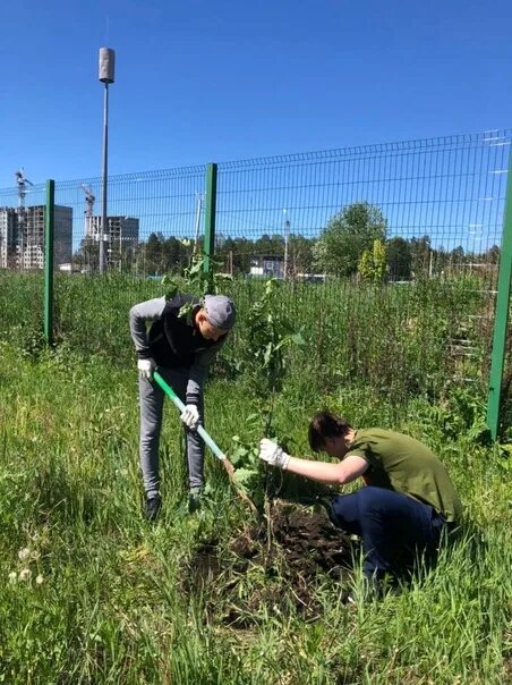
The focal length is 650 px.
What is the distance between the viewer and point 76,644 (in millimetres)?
2307

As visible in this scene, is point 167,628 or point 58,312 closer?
point 167,628

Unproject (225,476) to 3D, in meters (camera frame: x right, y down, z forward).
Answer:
(-0.18, 0.79, 3.83)

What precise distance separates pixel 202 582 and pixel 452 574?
1.08 metres

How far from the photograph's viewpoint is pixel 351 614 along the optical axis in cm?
266

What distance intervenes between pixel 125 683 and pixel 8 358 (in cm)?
650

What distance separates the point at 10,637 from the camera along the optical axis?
229 centimetres

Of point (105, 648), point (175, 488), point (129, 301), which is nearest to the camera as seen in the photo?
point (105, 648)

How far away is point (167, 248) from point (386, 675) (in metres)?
5.92

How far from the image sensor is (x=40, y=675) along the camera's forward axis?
2111 mm

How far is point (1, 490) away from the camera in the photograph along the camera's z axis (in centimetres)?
332

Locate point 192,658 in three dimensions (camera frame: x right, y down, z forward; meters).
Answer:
(-0.21, 1.05, 2.15)

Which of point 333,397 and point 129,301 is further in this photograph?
point 129,301

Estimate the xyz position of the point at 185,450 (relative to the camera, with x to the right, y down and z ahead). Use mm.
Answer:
(-440, 673, 4027)

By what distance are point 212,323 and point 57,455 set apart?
156 centimetres

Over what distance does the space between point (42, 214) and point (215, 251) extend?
407 cm

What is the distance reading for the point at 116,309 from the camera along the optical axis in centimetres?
785

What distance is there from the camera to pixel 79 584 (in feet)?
8.75

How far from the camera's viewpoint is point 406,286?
5461 millimetres

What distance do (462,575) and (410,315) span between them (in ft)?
9.55

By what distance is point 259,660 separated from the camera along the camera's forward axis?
88.4 inches

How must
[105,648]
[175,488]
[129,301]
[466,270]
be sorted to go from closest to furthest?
[105,648] → [175,488] → [466,270] → [129,301]

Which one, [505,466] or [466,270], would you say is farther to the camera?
[466,270]
